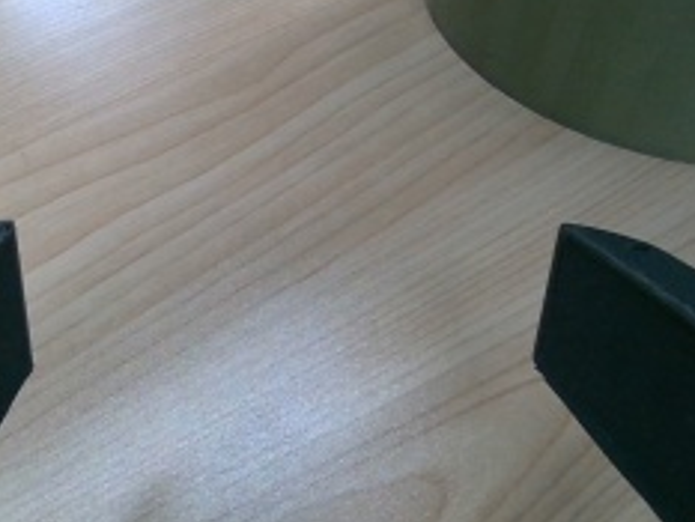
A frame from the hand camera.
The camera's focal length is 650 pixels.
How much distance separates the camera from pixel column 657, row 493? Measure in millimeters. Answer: ~84 mm.
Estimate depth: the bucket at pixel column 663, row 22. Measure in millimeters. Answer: ~159 mm.
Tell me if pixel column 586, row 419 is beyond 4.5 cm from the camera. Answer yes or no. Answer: Yes.
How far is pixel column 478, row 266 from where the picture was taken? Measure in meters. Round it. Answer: ~0.17 m.
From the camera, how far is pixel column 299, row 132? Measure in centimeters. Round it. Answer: ~19 cm.
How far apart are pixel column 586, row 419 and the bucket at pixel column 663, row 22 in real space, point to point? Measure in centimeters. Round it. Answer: ~10 cm.
